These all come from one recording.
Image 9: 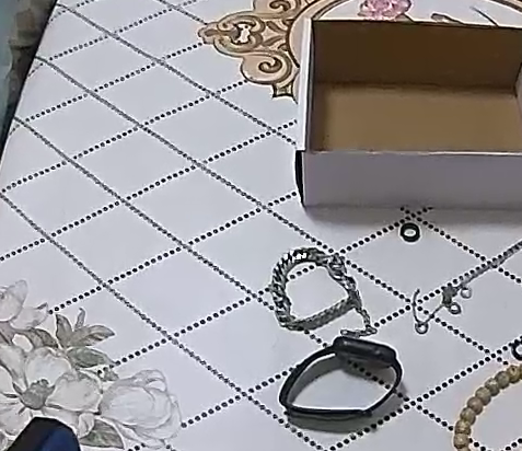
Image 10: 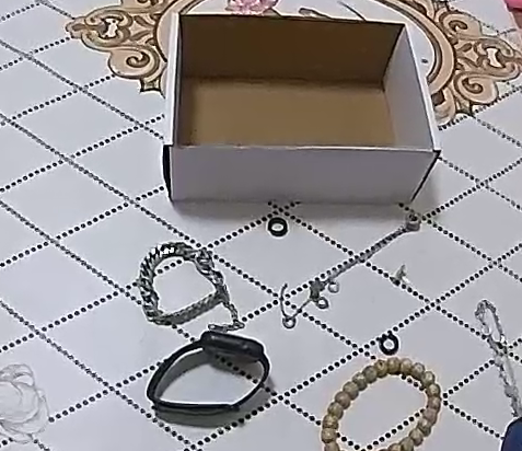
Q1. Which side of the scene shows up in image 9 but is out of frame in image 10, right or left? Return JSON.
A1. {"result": "left"}

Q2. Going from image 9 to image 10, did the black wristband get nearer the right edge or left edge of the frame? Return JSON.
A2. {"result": "left edge"}

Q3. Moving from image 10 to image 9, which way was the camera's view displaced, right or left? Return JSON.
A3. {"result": "left"}

